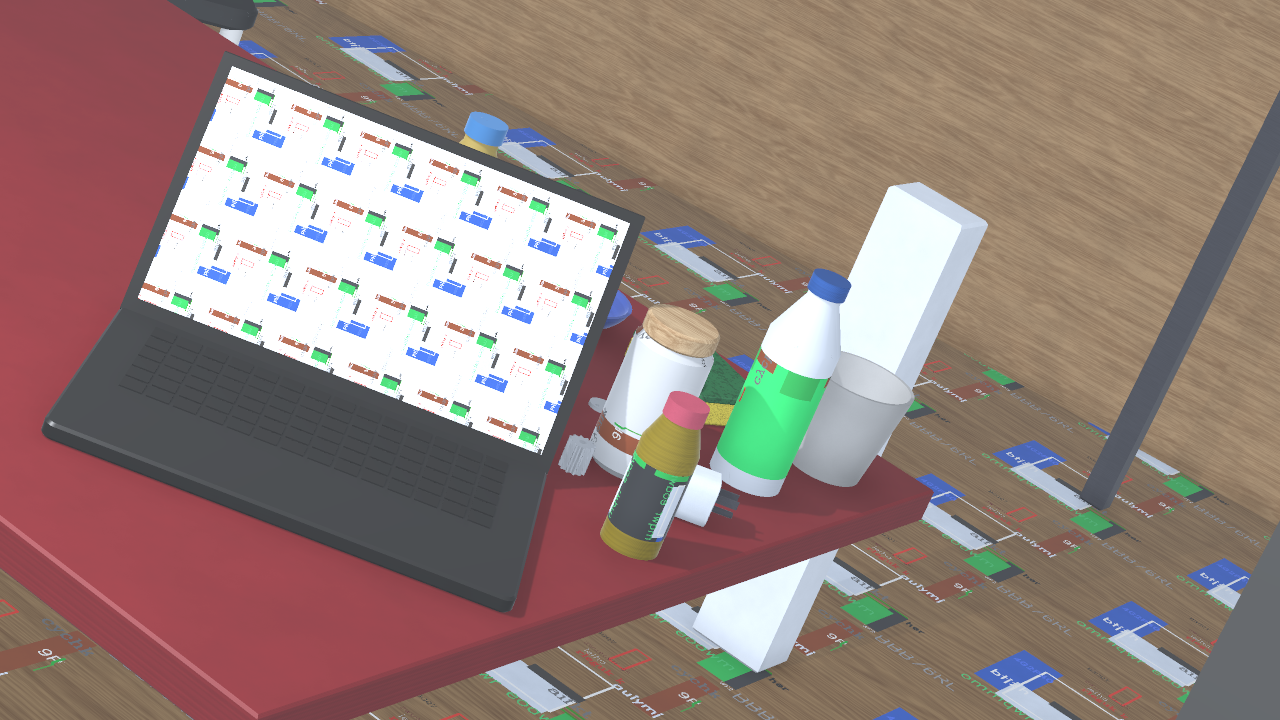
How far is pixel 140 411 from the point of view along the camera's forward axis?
1939mm

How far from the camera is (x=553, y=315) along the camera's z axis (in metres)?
2.11

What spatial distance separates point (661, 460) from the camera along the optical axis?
2025mm

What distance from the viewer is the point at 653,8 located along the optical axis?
5272mm

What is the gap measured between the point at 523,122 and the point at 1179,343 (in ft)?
4.46

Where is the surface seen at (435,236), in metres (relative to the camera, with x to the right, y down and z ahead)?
(-0.145, -0.088, 2.106)

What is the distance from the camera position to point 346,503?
1933 millimetres

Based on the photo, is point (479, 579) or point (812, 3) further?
point (812, 3)

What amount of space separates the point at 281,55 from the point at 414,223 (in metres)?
3.15

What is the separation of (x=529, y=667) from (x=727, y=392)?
4.095 ft

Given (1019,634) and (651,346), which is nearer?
(651,346)

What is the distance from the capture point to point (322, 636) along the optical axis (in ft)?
5.87

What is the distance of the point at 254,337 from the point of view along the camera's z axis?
208.3 centimetres

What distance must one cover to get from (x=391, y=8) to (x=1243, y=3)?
1594mm

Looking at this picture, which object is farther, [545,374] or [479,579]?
[545,374]

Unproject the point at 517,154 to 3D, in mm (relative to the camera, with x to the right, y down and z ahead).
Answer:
(-214, -359, 5189)

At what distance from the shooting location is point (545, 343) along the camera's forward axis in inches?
82.95
